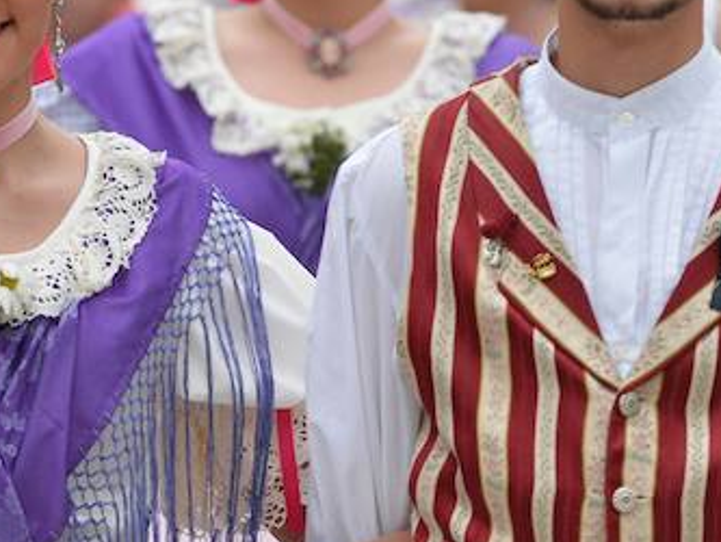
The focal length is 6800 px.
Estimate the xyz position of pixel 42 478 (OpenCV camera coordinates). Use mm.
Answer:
(-369, 239, 7878)

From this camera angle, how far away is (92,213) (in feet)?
26.6

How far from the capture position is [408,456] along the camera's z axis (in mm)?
8218

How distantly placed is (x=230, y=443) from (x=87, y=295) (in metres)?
0.34

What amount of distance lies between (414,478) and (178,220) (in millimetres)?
419

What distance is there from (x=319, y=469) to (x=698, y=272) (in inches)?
23.6

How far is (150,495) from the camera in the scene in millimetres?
8041

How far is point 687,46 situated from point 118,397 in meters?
0.81

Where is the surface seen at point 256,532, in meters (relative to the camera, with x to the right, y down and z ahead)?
(-0.13, 0.32, 8.37)

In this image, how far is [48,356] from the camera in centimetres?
791

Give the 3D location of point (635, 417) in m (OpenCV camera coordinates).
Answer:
(0.31, 0.17, 7.77)

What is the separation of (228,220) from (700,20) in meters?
0.62

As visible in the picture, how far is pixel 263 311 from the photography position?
325 inches

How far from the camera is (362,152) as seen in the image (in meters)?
8.19

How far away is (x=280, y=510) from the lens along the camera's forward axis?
27.6 feet

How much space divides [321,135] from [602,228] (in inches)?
111

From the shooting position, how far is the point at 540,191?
7.97 metres

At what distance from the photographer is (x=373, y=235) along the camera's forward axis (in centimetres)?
811
